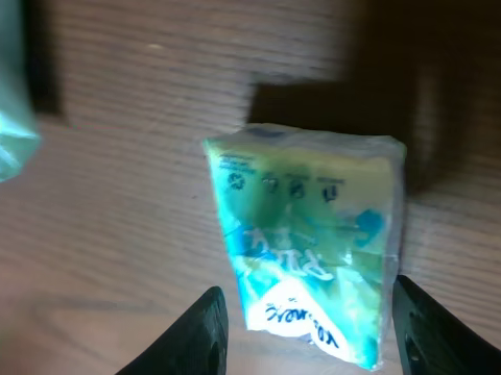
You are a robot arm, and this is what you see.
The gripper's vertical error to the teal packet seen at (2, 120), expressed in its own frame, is 5 centimeters up.
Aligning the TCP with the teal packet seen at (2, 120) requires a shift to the left.
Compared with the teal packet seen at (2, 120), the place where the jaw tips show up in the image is lower.
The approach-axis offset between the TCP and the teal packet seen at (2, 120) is 3 centimeters.
